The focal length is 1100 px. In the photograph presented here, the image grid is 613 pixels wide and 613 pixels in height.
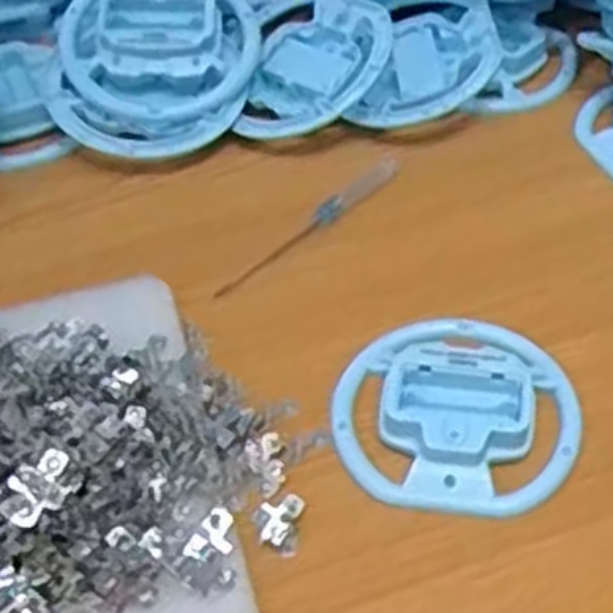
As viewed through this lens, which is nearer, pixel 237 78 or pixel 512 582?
pixel 512 582

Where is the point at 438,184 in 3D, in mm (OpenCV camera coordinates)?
(69, -64, 569)

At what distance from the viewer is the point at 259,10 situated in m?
0.629

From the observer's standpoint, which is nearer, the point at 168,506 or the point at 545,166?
the point at 168,506

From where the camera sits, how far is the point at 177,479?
43.6 centimetres

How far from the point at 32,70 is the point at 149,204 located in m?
0.110

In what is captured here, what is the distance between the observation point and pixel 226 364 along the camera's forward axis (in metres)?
0.495

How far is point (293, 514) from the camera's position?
43.3 cm

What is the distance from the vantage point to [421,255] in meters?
0.537

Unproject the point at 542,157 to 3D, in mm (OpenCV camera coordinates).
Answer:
(126, -80, 581)

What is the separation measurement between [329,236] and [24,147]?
181 mm

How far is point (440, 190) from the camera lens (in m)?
0.566

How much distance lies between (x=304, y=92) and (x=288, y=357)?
18.8 centimetres

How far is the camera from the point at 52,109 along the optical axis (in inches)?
23.59

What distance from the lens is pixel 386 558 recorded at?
426mm

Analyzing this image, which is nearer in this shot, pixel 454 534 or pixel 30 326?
pixel 454 534

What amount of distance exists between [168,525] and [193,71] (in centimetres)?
27.3

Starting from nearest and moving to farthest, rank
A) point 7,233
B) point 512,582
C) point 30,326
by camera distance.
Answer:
1. point 512,582
2. point 30,326
3. point 7,233

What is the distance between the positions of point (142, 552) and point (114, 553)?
0.011m

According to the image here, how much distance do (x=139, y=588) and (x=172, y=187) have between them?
0.244 meters

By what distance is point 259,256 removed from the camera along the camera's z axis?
21.38 inches

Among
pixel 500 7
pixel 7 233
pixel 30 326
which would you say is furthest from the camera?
pixel 500 7

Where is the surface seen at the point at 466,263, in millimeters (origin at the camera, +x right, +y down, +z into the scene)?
(78, -21, 531)
